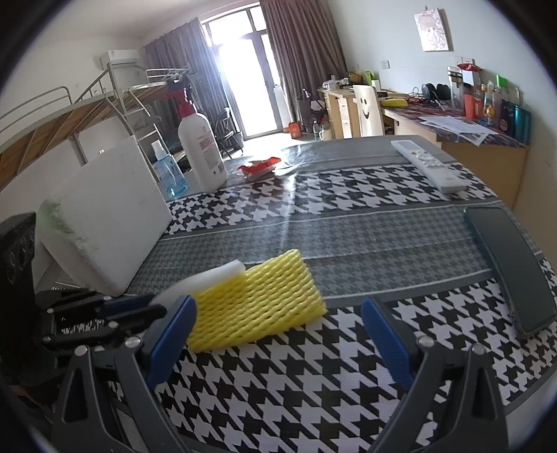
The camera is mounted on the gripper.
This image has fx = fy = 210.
whats closer to the camera the spot at (122,293) or the spot at (311,73)
[A] the spot at (311,73) [B] the spot at (122,293)
B

distance camera the spot at (403,273)
[A] 14.2 in [B] 4.2 in [C] 6.3 in [D] 9.4 in
C

If I'm looking through this camera, how far away is the spot at (260,84)?
[A] 119.4 in [B] 54.3 in [C] 24.7 in [D] 11.2 in
A

Work out how far the spot at (353,271) is from the camera's viewpoint.
[A] 3.2 in [B] 6.9 in
B

How big is the depth gap between the spot at (380,75) and the spot at (211,338)?
[A] 33.7 in [B] 55.5 in
B

Report the point-to-point distance between the spot at (380,75) and the spot at (122,293).
[A] 9.7 in [B] 46.1 in [C] 21.2 in [D] 100.3 in
D

